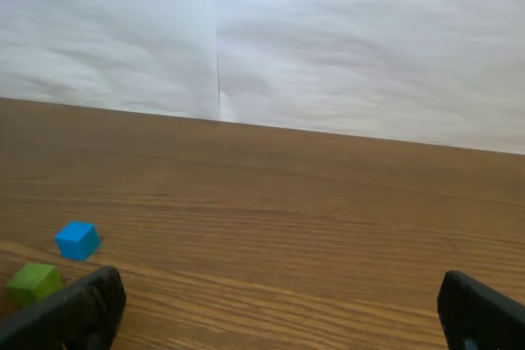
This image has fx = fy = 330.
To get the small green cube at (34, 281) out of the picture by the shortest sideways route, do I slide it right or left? left
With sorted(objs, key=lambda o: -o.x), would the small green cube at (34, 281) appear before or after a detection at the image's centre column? after
